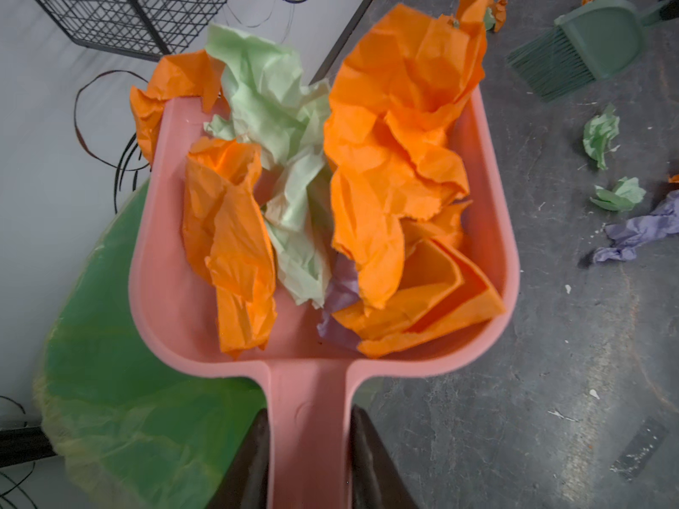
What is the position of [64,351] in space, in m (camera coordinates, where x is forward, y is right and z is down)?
(0.193, -0.206, 0.068)

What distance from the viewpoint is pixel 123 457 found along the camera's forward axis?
0.513 ft

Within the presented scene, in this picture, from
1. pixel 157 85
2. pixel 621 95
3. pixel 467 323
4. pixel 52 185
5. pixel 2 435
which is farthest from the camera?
pixel 621 95

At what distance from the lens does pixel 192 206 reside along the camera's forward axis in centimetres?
11.0

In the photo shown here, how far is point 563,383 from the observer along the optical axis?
1.201 feet

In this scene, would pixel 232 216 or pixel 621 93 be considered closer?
pixel 232 216

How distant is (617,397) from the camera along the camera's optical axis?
354mm

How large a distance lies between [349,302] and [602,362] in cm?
41.9

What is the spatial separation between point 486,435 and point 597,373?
147mm

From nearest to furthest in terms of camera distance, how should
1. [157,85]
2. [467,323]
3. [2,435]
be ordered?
1. [467,323]
2. [157,85]
3. [2,435]

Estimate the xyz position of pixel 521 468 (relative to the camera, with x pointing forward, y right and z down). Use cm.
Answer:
(34.2, 20.4, 22.8)

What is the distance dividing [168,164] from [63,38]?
1.063 ft

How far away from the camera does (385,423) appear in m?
0.376

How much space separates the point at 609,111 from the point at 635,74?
0.078m

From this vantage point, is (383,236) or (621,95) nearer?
(383,236)

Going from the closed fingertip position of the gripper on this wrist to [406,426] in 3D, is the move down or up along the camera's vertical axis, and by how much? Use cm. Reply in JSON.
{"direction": "down", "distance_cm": 15.4}

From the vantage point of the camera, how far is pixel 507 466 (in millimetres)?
344

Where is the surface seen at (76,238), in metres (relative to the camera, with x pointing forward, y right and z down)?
(0.355, -0.360, -0.021)

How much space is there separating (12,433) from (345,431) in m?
0.569

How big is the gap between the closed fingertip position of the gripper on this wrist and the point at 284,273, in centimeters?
4.9

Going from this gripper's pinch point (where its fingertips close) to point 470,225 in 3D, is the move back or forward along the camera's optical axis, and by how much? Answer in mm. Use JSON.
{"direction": "forward", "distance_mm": 19}

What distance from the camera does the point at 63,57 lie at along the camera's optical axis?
28.4 cm

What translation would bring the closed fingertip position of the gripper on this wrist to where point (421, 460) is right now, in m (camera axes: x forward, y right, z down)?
(0.264, 0.109, 0.183)

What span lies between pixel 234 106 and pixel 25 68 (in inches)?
12.98

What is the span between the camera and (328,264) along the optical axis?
107 millimetres

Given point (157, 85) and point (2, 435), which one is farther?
point (2, 435)

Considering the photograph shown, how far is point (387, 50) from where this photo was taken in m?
0.093
